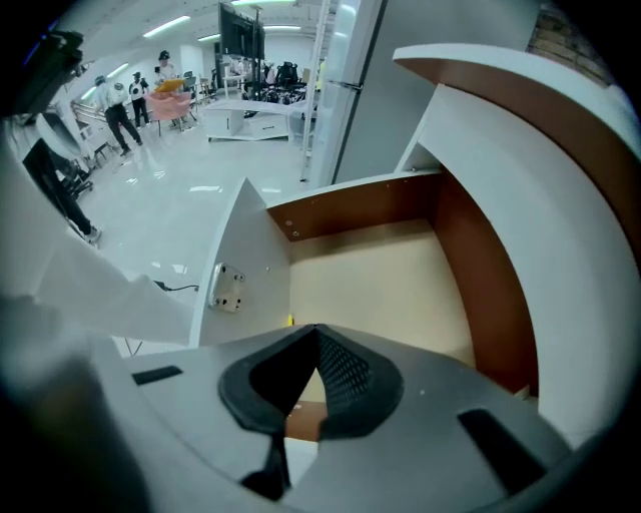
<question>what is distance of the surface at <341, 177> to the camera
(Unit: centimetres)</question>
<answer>51.4 cm.</answer>
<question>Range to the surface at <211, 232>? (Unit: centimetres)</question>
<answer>85.4 cm.</answer>
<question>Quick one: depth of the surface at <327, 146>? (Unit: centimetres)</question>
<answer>41.0 cm.</answer>
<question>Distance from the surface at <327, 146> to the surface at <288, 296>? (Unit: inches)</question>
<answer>17.1 in.</answer>
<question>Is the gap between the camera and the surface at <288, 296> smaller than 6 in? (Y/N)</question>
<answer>N.</answer>
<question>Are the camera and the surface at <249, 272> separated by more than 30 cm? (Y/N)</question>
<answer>N.</answer>
